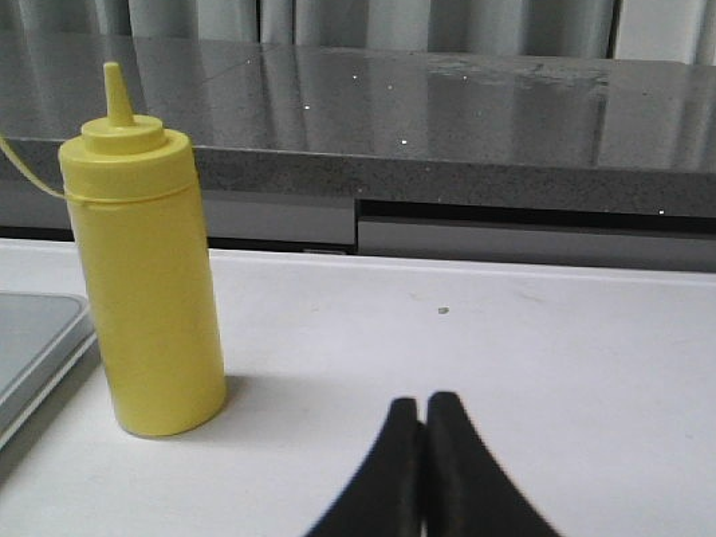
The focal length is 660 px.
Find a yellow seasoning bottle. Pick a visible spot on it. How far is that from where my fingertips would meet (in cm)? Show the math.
Where the fingertips would meet: at (440, 446), depth ≈ 11.7 cm
Yellow seasoning bottle: at (130, 179), depth ≈ 30.6 cm
Forward = object depth − fingertip depth = 30.6 − 11.7 = 18.9 cm
Right of the fingertips ≈ -13.8 cm
Down from the fingertips ≈ -7.1 cm
Total distance = √(forward² + right² + down²) = √(18.9² + (-13.8)² + (-7.1)²) = 24.5 cm
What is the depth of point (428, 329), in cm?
49.2
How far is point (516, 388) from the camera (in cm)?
42.9
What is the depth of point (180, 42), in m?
1.078
